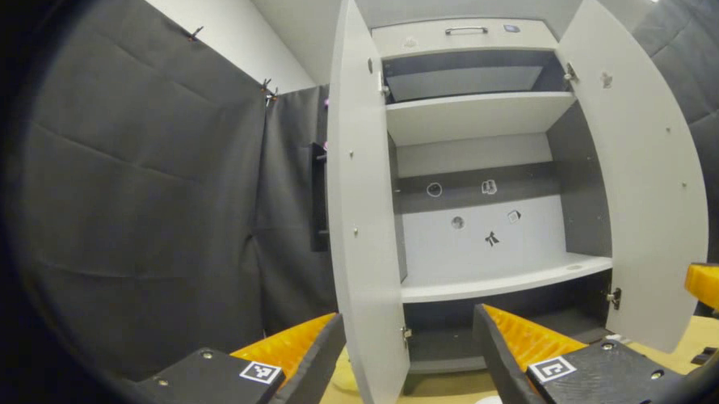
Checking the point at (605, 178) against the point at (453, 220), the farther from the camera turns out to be the point at (453, 220).
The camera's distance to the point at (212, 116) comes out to one hundred thirteen centimetres.
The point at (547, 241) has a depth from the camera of sixty-three centimetres.
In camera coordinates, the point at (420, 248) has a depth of seventy-four centimetres.
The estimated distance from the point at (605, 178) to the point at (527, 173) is thirty centimetres.
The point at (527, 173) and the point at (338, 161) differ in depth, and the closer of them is the point at (338, 161).
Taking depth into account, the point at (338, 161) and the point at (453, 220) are fifty-three centimetres apart.
